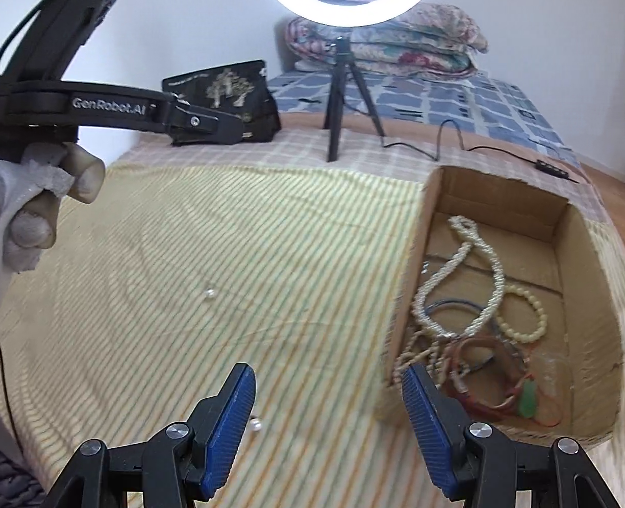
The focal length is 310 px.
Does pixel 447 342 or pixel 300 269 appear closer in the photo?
pixel 447 342

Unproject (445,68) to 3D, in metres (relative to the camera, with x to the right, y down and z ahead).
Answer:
(0.467, -0.694, 0.934)

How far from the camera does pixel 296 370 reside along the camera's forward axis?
0.725 ft

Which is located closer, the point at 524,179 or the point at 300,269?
the point at 300,269

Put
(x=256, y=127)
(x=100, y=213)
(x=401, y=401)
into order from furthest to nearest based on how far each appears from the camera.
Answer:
(x=256, y=127), (x=100, y=213), (x=401, y=401)

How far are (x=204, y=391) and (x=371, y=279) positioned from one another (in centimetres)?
17.0

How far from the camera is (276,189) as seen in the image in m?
0.404

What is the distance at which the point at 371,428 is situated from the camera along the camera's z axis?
0.183 m

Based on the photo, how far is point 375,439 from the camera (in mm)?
177

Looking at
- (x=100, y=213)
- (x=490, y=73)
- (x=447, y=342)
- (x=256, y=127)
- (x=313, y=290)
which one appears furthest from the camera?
(x=490, y=73)

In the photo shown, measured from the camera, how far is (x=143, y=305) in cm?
28.2

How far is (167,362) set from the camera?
9.18 inches

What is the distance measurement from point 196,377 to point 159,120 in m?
0.188

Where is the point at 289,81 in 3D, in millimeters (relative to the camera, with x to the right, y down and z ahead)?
(-87, -614, 1000)

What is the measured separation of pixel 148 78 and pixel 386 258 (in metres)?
0.712

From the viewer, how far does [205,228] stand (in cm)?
35.7

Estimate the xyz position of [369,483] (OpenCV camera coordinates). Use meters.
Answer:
(0.034, 0.142, 0.156)

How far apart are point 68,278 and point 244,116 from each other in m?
0.384

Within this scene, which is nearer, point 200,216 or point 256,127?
point 200,216

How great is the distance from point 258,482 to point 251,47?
1.183 metres

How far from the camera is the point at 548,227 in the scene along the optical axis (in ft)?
0.925

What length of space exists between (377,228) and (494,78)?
1.493 metres

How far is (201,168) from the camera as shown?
47.3 cm
